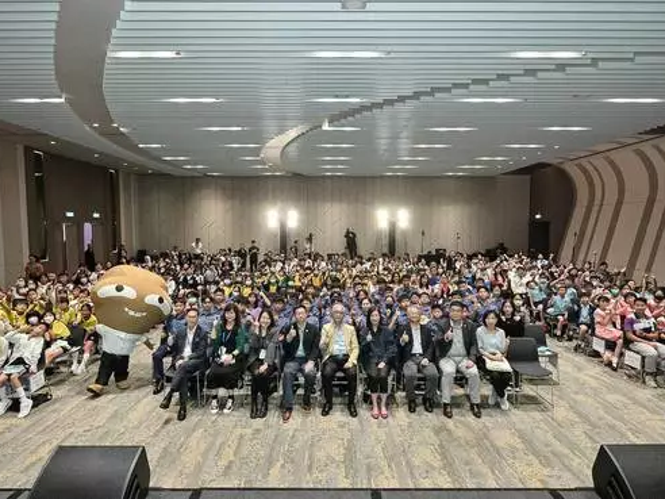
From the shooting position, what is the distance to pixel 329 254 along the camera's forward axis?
954 inches

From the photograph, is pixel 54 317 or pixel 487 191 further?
pixel 487 191

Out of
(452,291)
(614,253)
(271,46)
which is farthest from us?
(614,253)

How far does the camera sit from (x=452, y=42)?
5855mm

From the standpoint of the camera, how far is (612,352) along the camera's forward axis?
28.5 feet

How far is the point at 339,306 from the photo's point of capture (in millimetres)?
6757

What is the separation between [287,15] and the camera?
16.5 feet

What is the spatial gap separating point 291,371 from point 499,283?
839 centimetres

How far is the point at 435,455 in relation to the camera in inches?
211

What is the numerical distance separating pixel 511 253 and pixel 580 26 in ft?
70.7

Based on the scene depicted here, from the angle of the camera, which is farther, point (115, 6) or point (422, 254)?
point (422, 254)

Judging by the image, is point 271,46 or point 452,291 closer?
point 271,46

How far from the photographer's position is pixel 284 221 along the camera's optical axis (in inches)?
1019

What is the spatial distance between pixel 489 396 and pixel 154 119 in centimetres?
777

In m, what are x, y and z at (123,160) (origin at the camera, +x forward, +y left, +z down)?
(18.30, 7.48, -3.19)

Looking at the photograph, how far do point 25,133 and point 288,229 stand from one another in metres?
14.1

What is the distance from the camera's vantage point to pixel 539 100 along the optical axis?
865 cm

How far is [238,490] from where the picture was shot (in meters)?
4.58

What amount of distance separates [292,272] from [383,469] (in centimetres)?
1033

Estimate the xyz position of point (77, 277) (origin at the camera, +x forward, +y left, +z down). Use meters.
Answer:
(13.92, 6.95, 0.78)

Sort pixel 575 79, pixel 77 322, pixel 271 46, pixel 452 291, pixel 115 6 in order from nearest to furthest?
pixel 115 6, pixel 271 46, pixel 575 79, pixel 77 322, pixel 452 291

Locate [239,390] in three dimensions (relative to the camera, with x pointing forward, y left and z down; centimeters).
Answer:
(702, 127, 192)

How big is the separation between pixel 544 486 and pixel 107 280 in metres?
6.14
